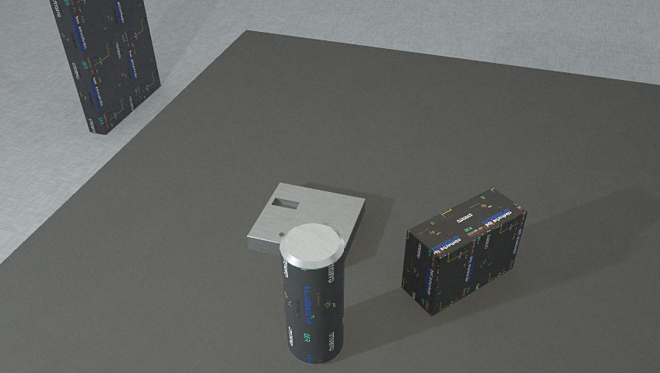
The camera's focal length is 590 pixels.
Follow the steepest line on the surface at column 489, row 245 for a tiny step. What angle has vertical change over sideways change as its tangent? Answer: 90 degrees
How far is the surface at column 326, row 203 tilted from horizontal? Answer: 0 degrees
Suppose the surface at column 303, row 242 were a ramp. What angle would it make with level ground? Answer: 0 degrees
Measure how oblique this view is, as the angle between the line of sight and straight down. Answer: 52 degrees
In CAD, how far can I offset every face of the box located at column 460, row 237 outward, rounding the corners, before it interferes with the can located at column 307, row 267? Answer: 0.09 m
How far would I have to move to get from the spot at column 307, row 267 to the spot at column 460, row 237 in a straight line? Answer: 0.17 m
